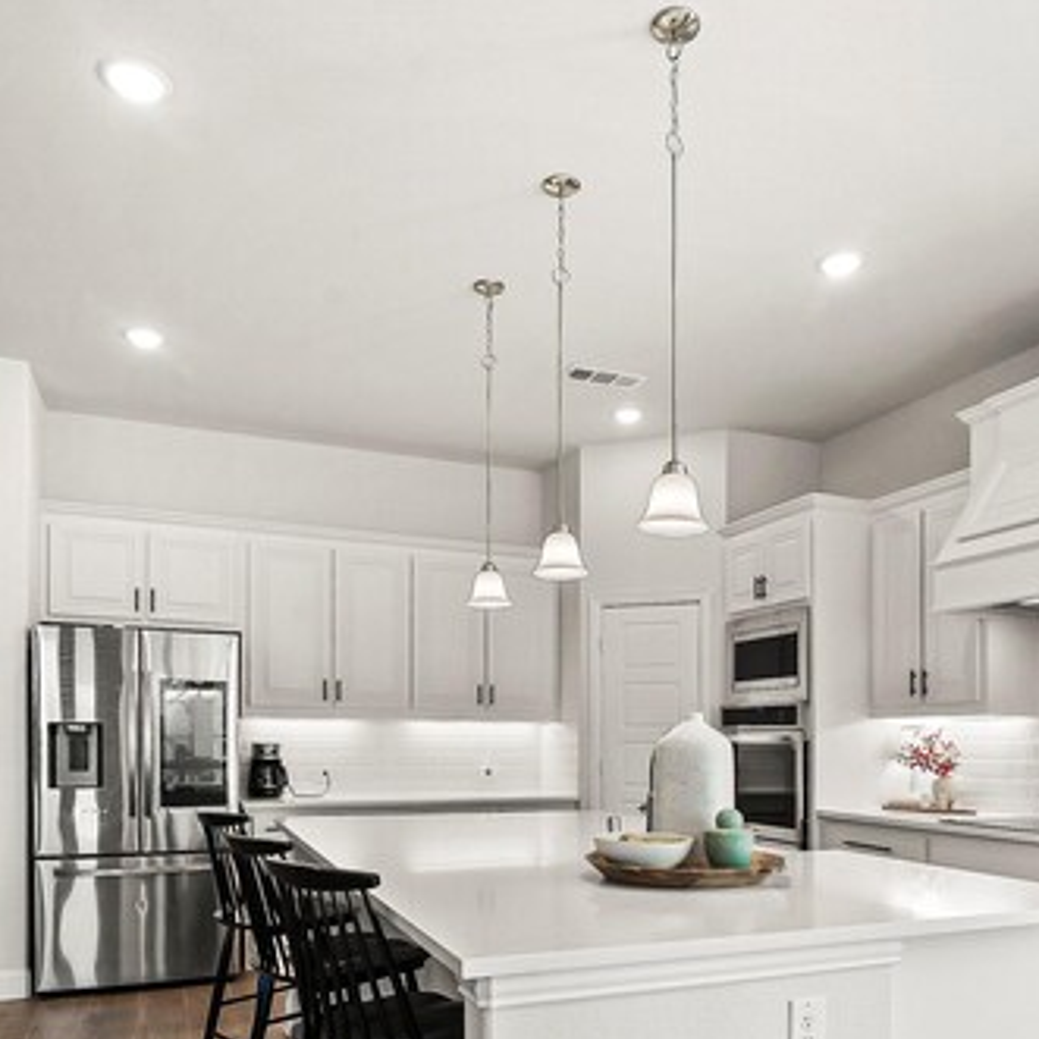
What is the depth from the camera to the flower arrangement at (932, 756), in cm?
492.8
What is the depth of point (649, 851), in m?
2.41
